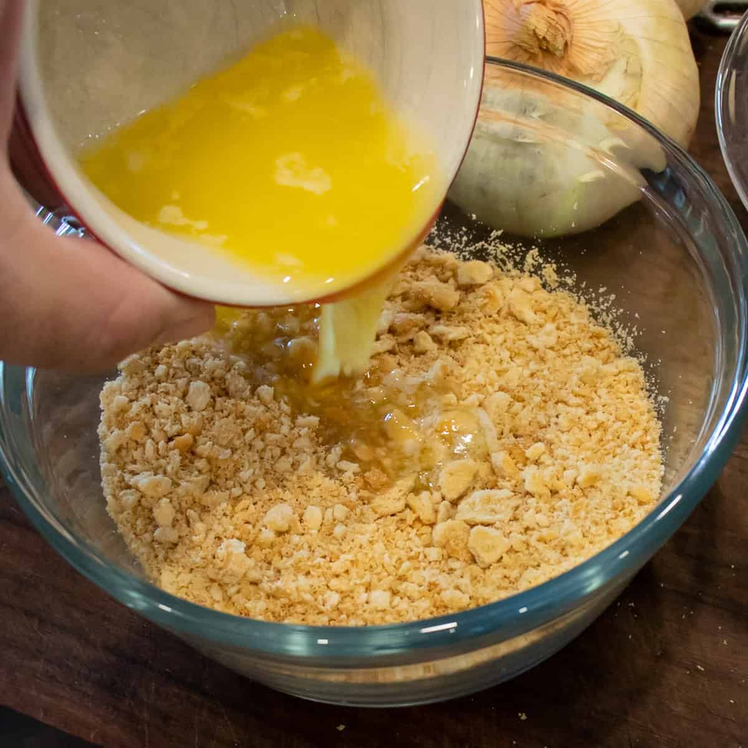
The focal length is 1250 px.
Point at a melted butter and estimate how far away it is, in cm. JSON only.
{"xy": [280, 172], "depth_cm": 28.8}
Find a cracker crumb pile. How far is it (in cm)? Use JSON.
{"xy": [382, 454], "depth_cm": 33.0}
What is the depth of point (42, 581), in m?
0.324
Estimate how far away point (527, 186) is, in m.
0.370
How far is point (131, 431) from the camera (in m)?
0.325
